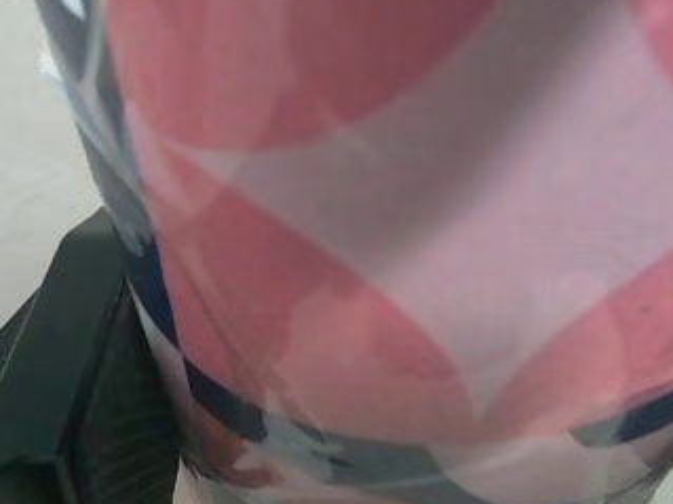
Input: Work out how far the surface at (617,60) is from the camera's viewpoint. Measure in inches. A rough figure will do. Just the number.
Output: 2
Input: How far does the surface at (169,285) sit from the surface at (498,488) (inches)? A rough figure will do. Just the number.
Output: 1
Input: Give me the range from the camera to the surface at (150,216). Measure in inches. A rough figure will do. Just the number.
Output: 2
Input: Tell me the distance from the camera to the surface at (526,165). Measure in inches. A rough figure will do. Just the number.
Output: 2
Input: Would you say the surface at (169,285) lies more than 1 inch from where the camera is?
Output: Yep
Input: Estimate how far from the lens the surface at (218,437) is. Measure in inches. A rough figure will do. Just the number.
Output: 3
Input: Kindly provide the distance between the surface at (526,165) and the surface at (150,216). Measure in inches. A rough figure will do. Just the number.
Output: 1
